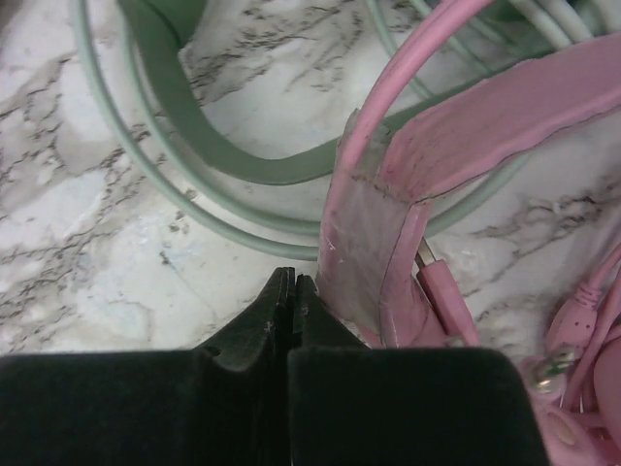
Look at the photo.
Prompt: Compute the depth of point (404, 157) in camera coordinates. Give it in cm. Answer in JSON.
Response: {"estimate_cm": 12.4}

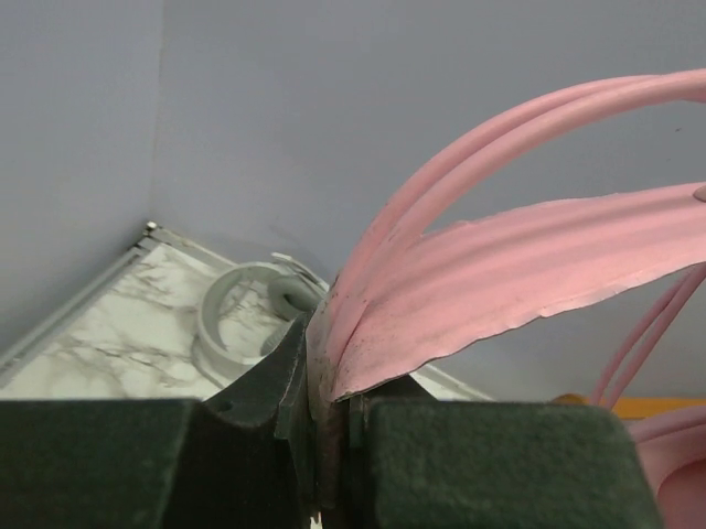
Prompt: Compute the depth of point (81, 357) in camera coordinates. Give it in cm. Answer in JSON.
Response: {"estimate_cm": 53.8}

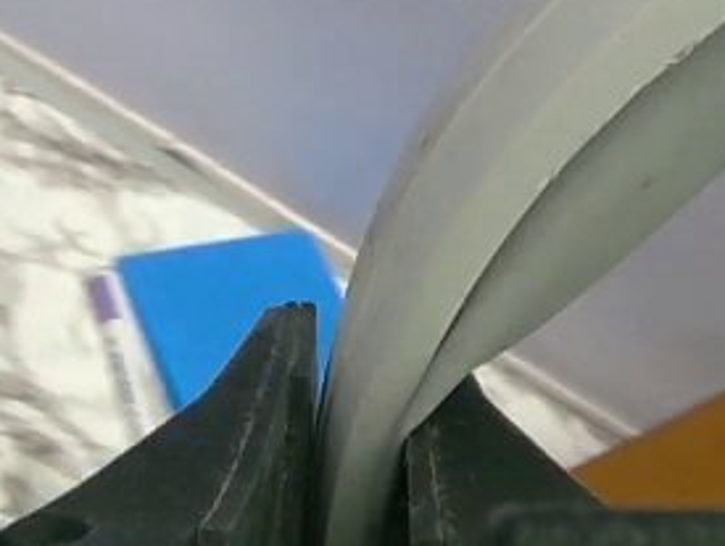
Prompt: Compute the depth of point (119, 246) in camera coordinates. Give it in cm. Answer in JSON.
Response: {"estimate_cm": 66.4}

